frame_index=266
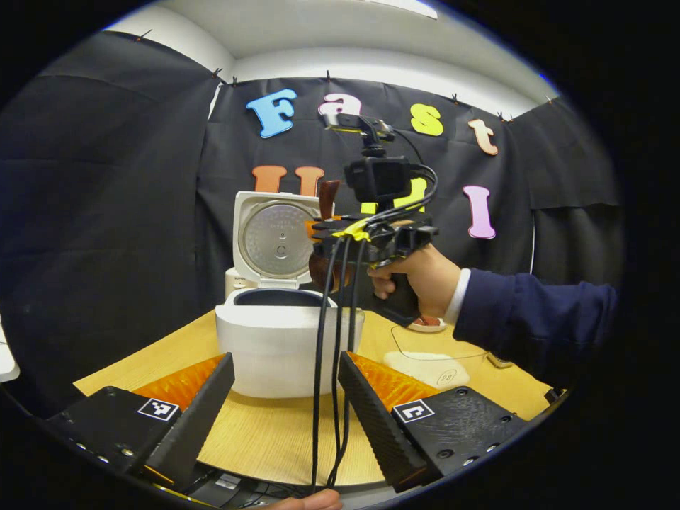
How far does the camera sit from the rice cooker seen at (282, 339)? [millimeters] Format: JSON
{"answer_mm": 258}
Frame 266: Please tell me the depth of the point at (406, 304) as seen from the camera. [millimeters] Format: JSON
{"answer_mm": 256}
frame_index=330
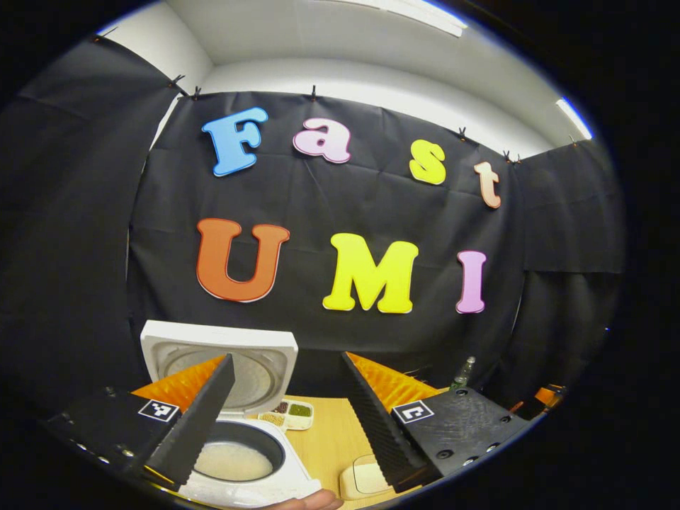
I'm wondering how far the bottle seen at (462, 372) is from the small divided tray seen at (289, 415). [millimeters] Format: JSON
{"answer_mm": 657}
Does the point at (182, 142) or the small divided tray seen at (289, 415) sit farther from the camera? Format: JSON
{"answer": "point at (182, 142)"}
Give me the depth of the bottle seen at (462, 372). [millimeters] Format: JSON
{"answer_mm": 680}
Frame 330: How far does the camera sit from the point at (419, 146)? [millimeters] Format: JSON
{"answer_mm": 827}
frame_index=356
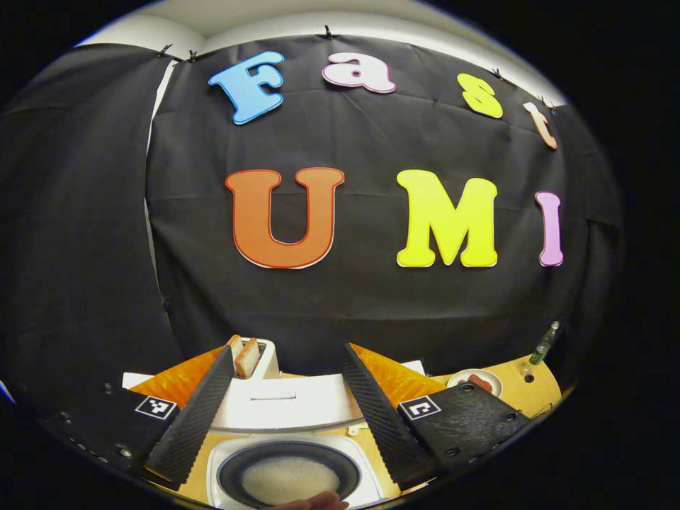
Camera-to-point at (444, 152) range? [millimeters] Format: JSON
{"answer_mm": 535}
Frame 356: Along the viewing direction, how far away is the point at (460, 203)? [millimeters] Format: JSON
{"answer_mm": 557}
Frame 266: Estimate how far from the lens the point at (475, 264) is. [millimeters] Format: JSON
{"answer_mm": 931}
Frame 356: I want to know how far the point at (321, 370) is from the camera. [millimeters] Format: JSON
{"answer_mm": 624}
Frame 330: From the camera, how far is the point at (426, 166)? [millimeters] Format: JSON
{"answer_mm": 825}
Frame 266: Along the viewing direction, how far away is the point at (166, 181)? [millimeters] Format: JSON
{"answer_mm": 666}
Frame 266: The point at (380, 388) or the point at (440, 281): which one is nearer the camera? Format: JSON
{"answer": "point at (380, 388)"}
